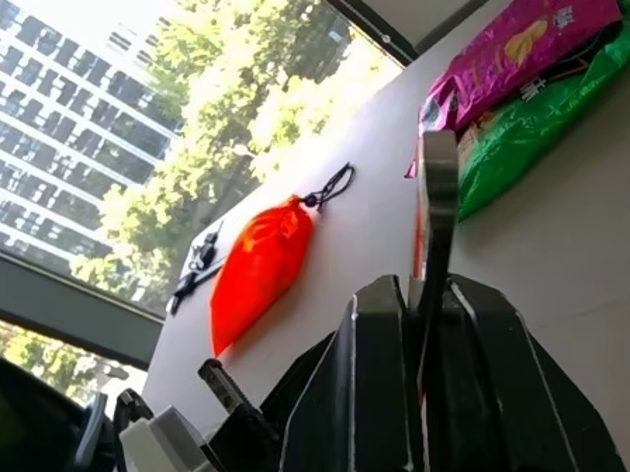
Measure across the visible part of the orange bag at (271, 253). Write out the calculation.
Real span ≈ 8.2 cm
Endpoints: (239, 235), (300, 270)
Span in pixels = √((300 - 239)² + (270 - 235)²) = 70 px
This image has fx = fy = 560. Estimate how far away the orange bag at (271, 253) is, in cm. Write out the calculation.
Depth = focal length · real span / span in pixels = 560 · 8.2 / 70 = 65.6 cm
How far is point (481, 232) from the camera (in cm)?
43.4
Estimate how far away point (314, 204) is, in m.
0.677
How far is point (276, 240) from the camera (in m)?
0.628
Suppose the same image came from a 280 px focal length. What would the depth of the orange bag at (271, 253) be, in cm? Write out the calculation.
Depth = focal length · real span / span in pixels = 280 · 8.2 / 70 = 32.8 cm
